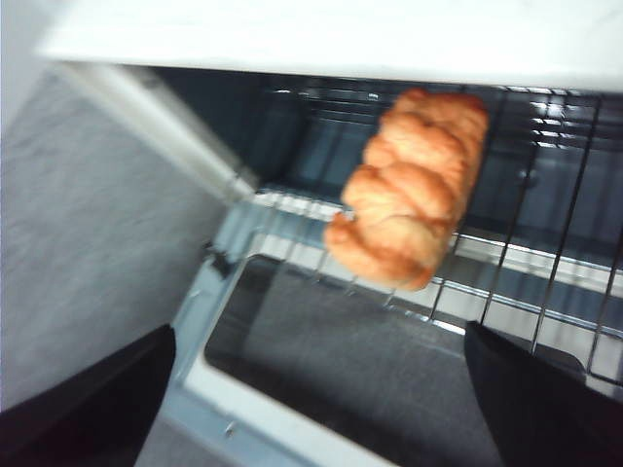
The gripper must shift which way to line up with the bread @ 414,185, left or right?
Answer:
right
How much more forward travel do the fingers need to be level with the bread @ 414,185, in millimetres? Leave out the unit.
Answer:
88
